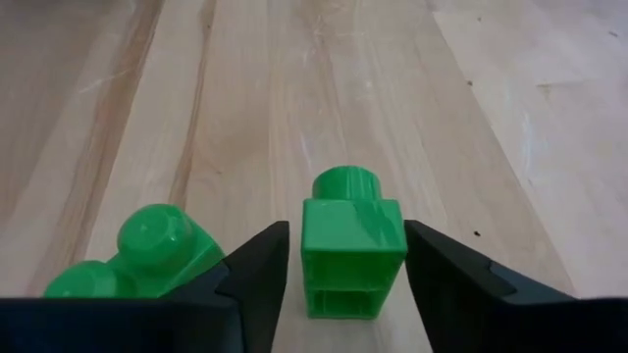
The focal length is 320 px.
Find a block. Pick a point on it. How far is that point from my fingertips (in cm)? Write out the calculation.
Where the fingertips would meet: pixel (347, 233), depth ≈ 10.9 cm
Block: pixel (354, 248), depth ≈ 9.0 cm
Ahead = object depth − fingertip depth = 9.0 − 10.9 = -1.9 cm
Right of the fingertips ≈ 0.0 cm
Down from the fingertips ≈ 0.1 cm
Total distance = √(ahead² + right² + down²) = √((-1.9)² + 0.0² + 0.1²) = 1.9 cm
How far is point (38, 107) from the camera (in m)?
0.217
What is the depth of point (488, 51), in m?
0.242
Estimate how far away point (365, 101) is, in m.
0.214
